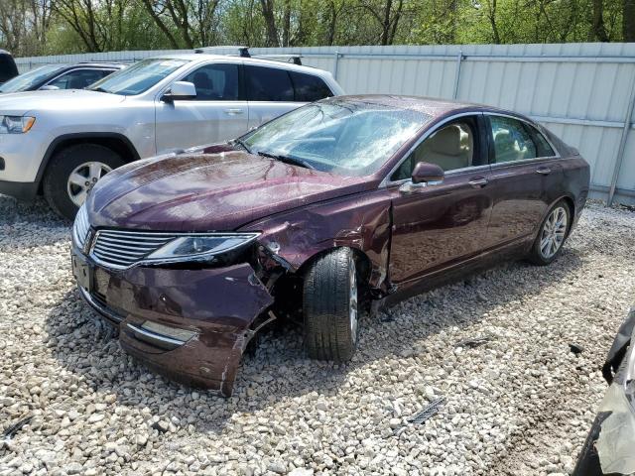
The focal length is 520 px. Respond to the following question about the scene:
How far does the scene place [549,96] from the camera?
8.84m

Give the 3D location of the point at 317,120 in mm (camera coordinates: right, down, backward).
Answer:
(-4, -942, -4195)

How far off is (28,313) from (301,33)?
23.2 m

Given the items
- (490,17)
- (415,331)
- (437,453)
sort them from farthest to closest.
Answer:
(490,17) > (415,331) > (437,453)

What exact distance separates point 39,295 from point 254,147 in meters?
1.91

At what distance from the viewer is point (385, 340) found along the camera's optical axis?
11.8ft

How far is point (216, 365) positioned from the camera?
269cm

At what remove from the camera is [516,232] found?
4633 millimetres

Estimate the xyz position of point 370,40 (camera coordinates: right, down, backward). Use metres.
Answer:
(2.46, -9.16, -24.22)

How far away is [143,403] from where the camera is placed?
2.72 meters

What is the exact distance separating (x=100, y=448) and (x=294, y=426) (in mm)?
920

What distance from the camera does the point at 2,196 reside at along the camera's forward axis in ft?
20.8

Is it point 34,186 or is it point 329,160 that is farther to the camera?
point 34,186

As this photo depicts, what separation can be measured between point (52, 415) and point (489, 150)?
11.9ft

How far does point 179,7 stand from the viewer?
82.4ft

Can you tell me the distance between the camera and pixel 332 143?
3.82 m

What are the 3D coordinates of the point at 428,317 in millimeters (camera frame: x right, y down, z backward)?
(843, 609, -3992)

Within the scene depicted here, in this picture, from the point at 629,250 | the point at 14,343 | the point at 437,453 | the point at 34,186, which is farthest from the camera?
the point at 629,250

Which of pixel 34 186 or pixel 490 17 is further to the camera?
pixel 490 17

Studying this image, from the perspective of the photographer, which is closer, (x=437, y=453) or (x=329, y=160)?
(x=437, y=453)

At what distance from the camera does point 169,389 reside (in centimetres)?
285

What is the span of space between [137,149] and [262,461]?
160 inches

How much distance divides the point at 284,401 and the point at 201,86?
4405mm
